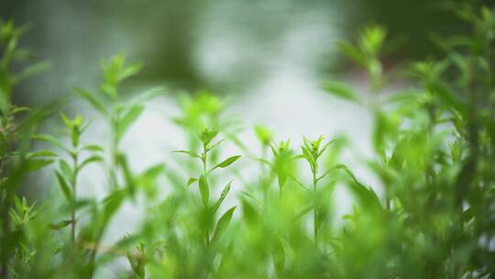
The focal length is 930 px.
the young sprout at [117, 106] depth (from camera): 98.3 cm
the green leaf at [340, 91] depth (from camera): 84.2 cm
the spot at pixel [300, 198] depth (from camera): 88.5 cm
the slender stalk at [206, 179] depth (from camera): 93.2 cm
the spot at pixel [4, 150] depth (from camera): 96.6 cm
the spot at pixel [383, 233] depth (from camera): 75.8 cm
